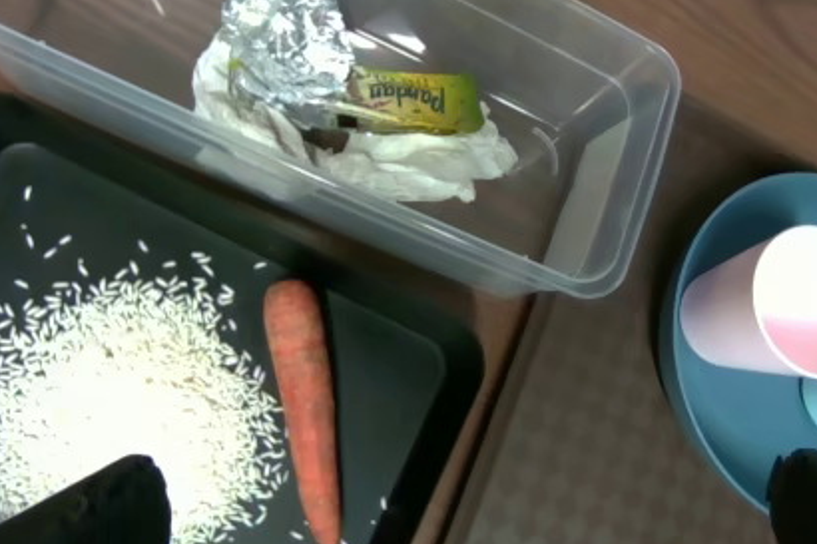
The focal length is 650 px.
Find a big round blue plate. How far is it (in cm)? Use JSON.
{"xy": [742, 409], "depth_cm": 38.8}
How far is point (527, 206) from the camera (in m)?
0.377
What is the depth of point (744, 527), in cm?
37.6
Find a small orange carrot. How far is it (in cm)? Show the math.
Pixel: (293, 317)
Edges: (287, 421), (334, 414)
Size in pixels = sqrt((334 - 287)^2 + (421 - 414)^2) = 48 px
Real size: about 2.2 cm
Distance = focal length * real size / size in pixels = 650 * 2.2 / 48 = 29.8 cm
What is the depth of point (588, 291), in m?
0.277
